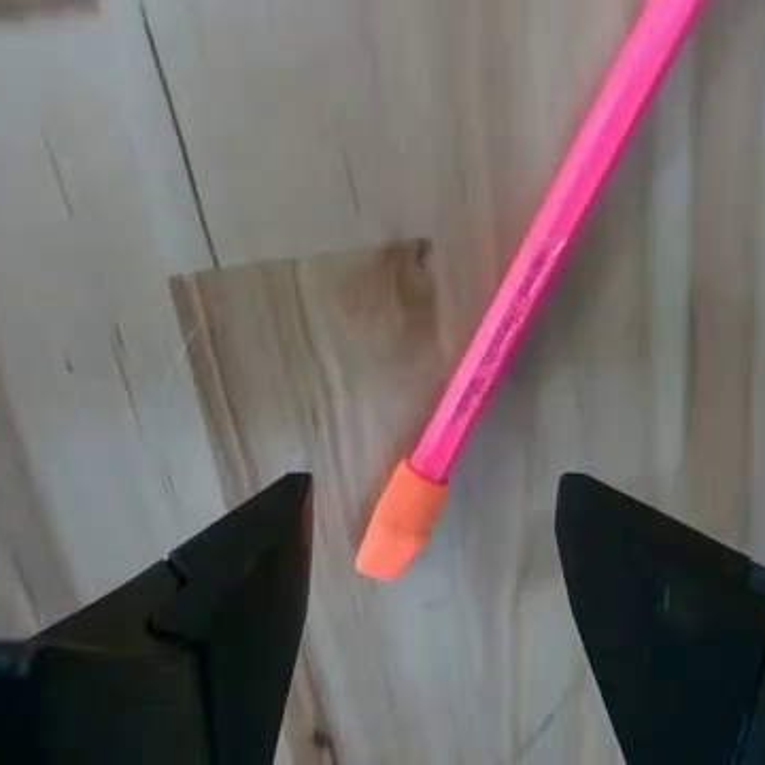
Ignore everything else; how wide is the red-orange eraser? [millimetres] 11
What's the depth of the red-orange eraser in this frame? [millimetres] 133
